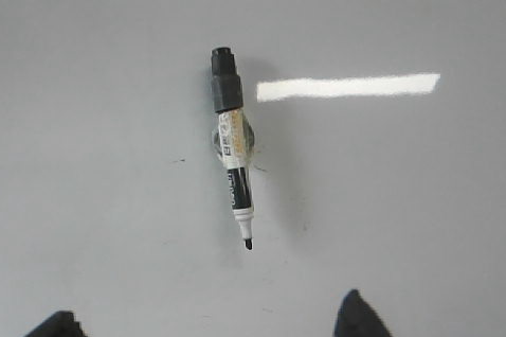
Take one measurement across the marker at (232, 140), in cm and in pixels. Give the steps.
True span ~ 13.6 cm
Endpoints: (221, 47), (246, 248)
Span in the image = sqrt((246 - 221)**2 + (248 - 47)**2) = 203 px
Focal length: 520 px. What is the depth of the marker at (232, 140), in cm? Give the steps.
Depth = focal length * true span / span in the image = 520 * 13.6 / 203 = 34.8 cm
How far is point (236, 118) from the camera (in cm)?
34.9
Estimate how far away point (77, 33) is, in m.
0.359
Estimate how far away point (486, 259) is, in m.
0.390
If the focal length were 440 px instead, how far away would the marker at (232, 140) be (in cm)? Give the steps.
Depth = focal length * true span / span in the image = 440 * 13.6 / 203 = 29.5 cm
